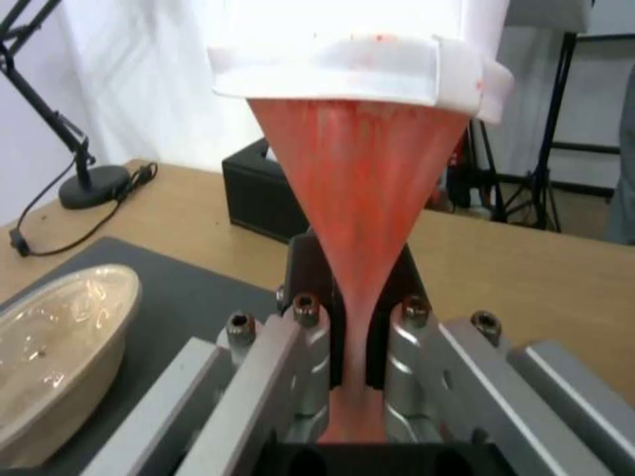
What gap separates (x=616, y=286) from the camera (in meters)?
0.424

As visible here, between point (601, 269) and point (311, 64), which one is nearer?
point (311, 64)

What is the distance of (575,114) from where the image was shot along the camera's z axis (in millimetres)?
2006

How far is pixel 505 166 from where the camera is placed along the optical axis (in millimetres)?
2434

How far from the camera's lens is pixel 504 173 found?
245.5 centimetres

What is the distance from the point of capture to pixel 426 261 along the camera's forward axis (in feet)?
1.609

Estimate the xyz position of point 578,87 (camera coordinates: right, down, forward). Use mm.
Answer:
(1600, -693, 1952)

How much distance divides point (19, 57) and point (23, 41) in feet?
0.742

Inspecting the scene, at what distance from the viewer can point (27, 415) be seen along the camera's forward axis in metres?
0.256

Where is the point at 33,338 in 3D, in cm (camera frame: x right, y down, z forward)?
(-32.0, 8.5, 35.9)

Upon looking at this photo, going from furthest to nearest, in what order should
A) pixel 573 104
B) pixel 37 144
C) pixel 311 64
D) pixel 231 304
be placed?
pixel 573 104 → pixel 37 144 → pixel 231 304 → pixel 311 64

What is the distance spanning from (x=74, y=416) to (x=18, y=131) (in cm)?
91.9

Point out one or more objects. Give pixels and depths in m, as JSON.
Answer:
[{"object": "cup", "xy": [360, 178], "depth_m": 0.081}]

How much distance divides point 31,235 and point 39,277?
0.517 feet

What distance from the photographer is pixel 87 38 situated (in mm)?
838

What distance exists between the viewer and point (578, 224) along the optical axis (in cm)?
189.0

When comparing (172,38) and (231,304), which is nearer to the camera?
(231,304)

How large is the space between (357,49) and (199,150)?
31.86 inches
